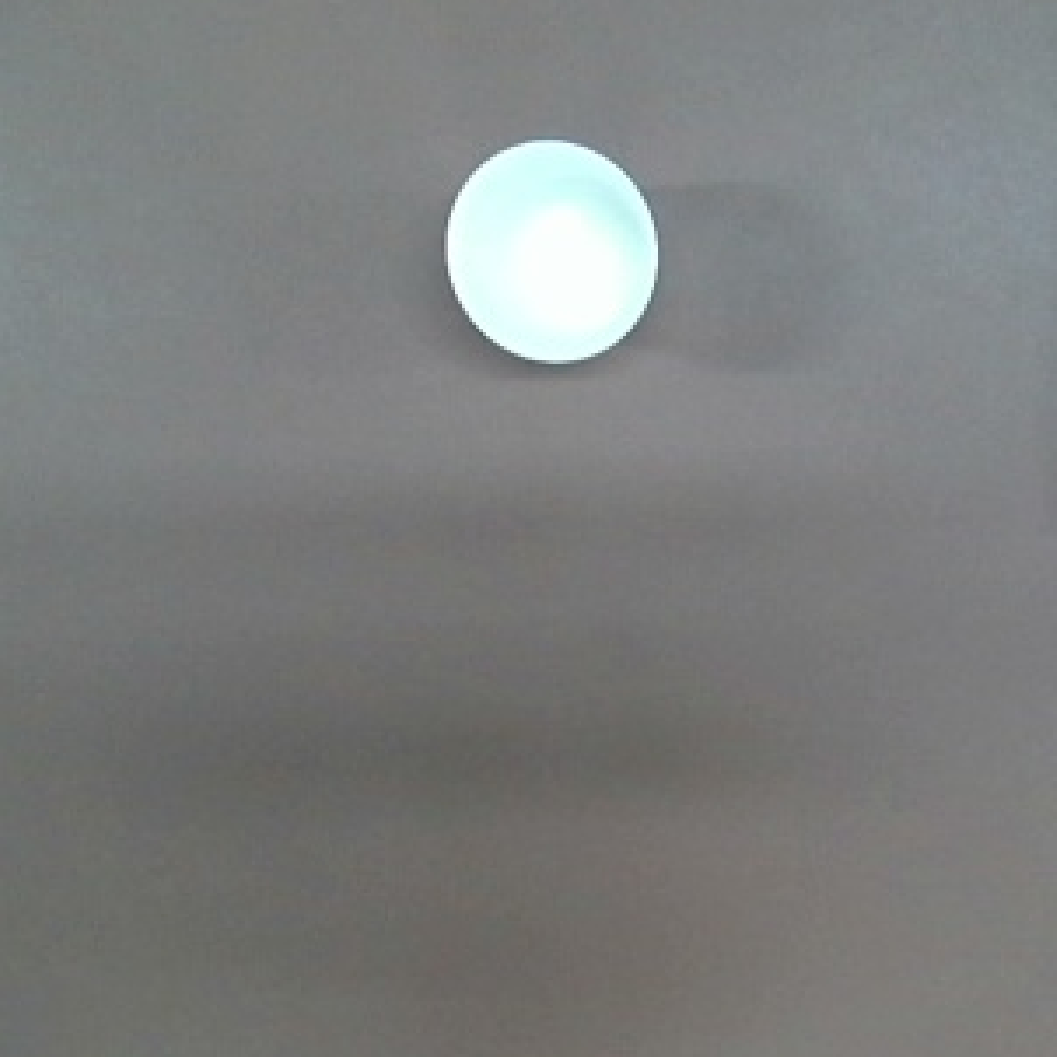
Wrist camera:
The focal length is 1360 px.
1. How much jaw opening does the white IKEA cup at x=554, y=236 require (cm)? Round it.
7
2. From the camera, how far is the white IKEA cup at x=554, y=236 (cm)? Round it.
50
